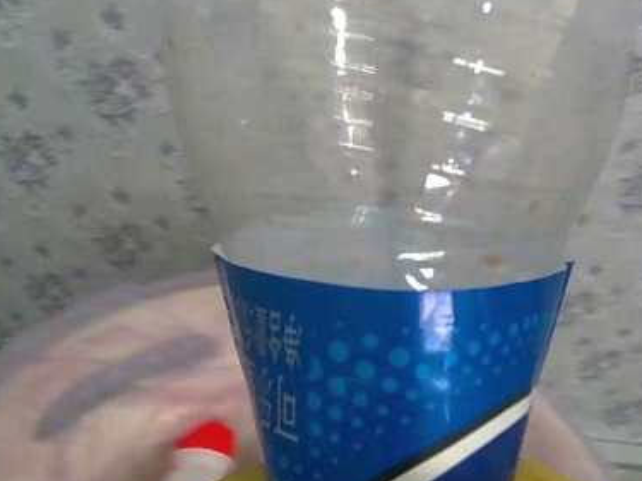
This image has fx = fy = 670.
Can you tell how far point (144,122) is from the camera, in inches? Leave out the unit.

16.8

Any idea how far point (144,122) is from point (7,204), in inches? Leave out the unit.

5.1

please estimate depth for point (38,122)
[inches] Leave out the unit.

16.9

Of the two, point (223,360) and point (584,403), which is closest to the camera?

point (223,360)

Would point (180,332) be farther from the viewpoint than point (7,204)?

No

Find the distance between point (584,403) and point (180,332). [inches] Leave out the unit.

17.7

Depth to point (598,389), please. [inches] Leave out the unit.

23.6

